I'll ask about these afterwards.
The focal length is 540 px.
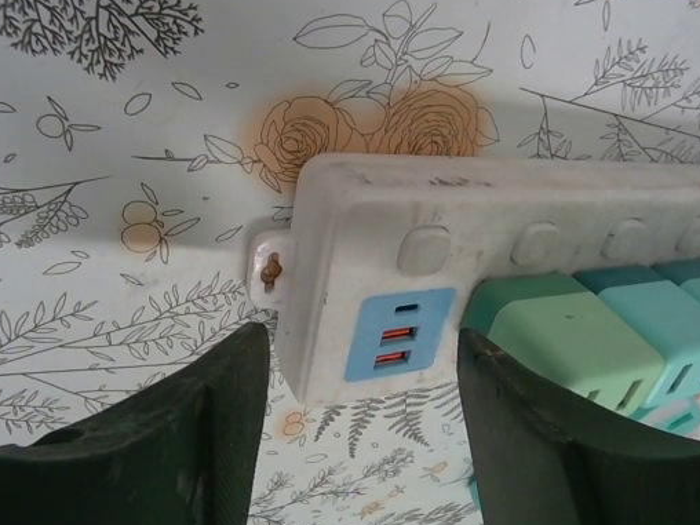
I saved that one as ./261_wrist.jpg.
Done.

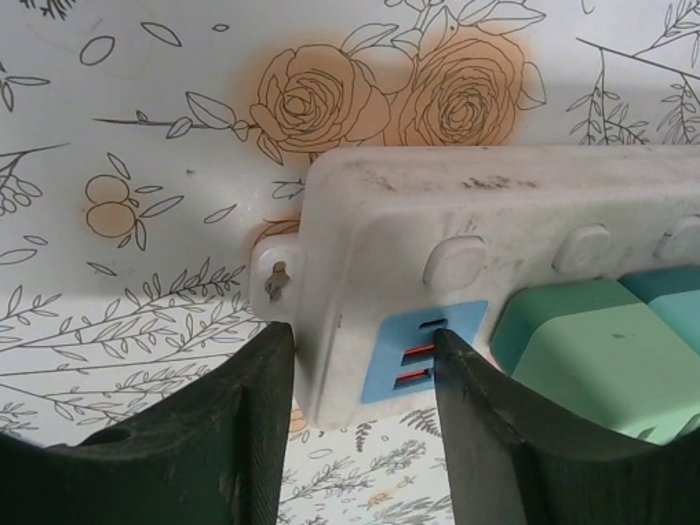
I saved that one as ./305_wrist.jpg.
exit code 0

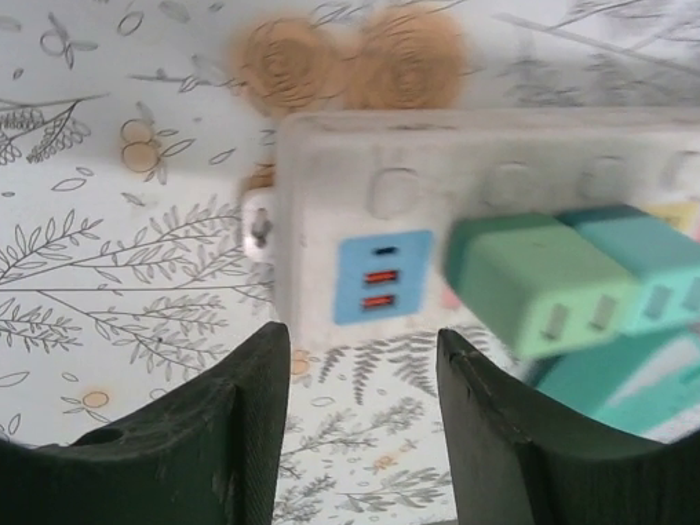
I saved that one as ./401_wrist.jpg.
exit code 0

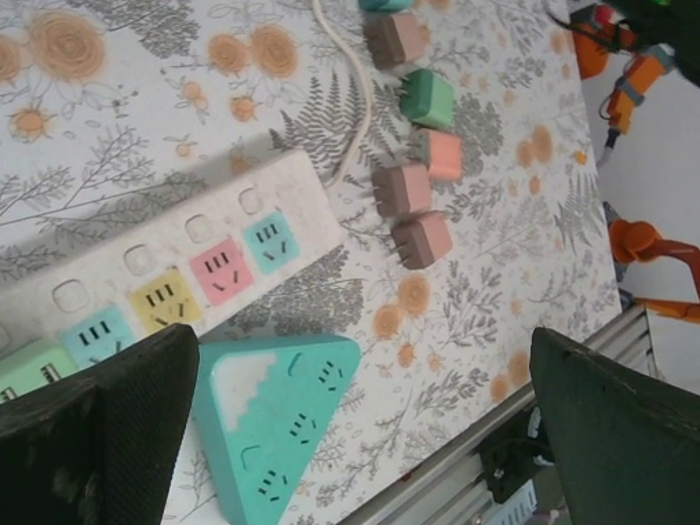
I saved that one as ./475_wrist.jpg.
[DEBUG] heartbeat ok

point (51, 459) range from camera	0.082 m
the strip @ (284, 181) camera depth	0.380 m
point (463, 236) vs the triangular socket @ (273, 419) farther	Point (463, 236)
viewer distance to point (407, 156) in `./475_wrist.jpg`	0.499 m
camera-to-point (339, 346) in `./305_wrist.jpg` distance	0.131 m
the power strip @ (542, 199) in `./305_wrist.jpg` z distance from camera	0.130 m
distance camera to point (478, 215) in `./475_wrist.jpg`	0.560 m
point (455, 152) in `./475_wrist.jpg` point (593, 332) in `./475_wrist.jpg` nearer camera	Point (455, 152) in `./475_wrist.jpg`
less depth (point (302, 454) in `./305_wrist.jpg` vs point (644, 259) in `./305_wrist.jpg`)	Point (644, 259) in `./305_wrist.jpg`
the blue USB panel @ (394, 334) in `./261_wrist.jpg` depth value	0.172 m
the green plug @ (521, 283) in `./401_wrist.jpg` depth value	0.151 m
